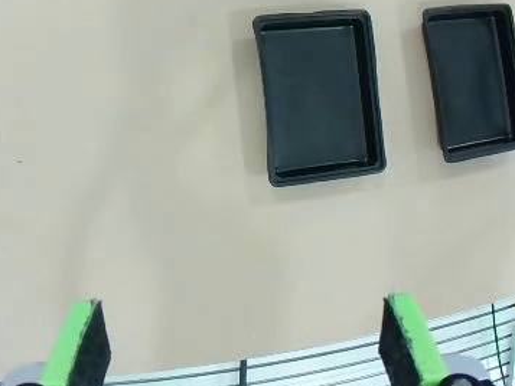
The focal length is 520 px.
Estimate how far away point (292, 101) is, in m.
0.60
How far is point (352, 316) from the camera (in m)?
0.63
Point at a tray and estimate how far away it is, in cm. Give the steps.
Location: (316, 55)
Edge pixels: (311, 14), (328, 178)
Span in the image = sqrt((328 - 311)^2 + (178 - 14)^2) = 165 px
Real span ≈ 18.8 cm
Depth = focal length * real span / span in the image = 520 * 18.8 / 165 = 59.2 cm
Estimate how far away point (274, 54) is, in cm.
59.1
